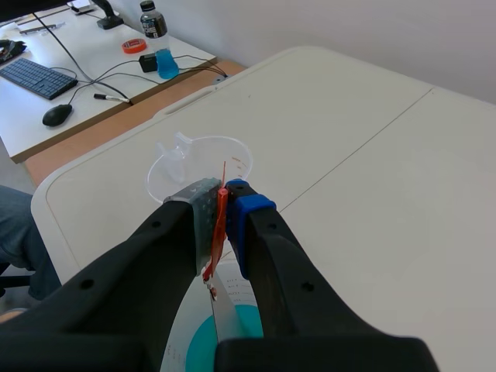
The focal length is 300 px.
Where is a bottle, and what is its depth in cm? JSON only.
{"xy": [152, 19], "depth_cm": 87.7}
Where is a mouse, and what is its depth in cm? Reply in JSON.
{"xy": [57, 114], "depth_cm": 89.4}
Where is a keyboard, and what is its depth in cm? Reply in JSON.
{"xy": [25, 73], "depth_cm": 113.5}
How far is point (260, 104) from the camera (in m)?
0.48
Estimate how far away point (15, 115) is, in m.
0.95
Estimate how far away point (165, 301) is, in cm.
8.8
